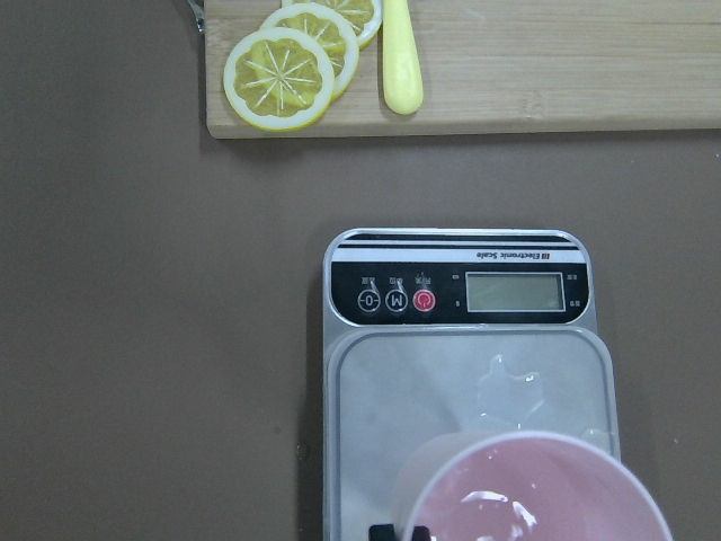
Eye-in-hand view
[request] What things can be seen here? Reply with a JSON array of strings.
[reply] ["electronic scale", "pink container", "wooden board", "lemon slices", "yellow handle", "brown surface"]
[request] I want the one farther from the camera, the cup at pixel <530, 496> or the scale at pixel <451, 373>.
[reply] scale
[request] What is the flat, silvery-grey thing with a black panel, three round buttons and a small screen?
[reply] It is an electronic scale.
[request] what depth is the platform at pixel <513, 389> at
Use mm. Just the number.
[reply] 258
[request] How far does the camera sit from pixel <221, 393> (mm)? Just the number.
[reply] 277
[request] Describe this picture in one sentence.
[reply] A pink container is held over an electronic kitchen scale on a brown surface, near a wooden board with lemon slices and a yellow handle on it.
